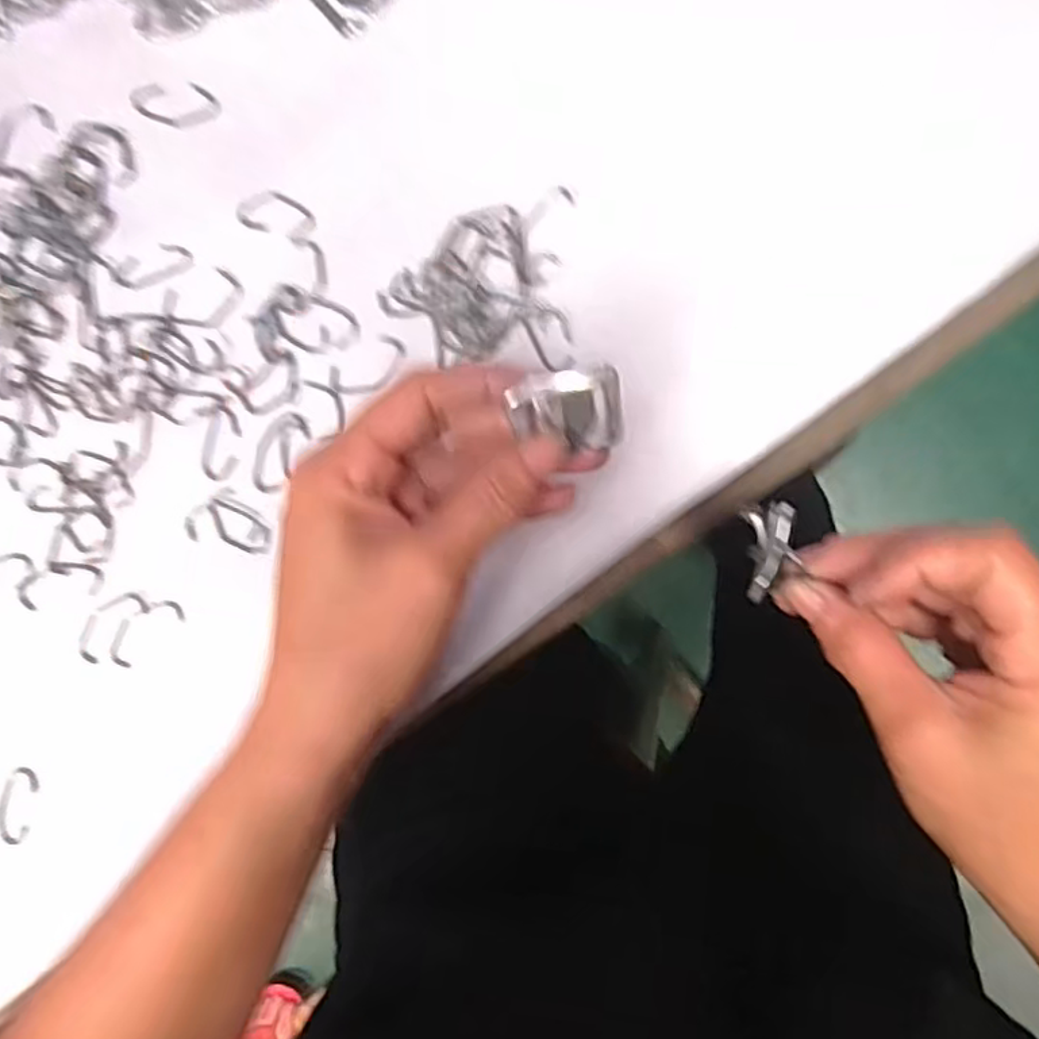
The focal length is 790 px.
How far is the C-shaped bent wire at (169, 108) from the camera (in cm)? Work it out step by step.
Edge pixels: (132, 107), (220, 103)
Actual size ≈ 3.8 cm
Apparent size = sqrt((220 - 132)^2 + (107 - 103)^2) = 88 px
Depth = focal length * actual size / apparent size = 790 * 3.8 / 88 = 34.1 cm
